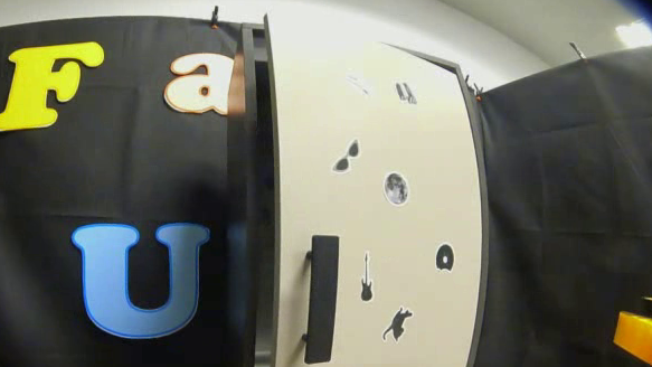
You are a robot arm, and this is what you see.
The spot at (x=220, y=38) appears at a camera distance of 39in.
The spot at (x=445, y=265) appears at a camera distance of 19in.
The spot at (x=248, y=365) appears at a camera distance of 15in.
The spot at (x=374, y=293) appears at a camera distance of 16in.
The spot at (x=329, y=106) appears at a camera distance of 17in.
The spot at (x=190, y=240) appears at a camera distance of 32in.
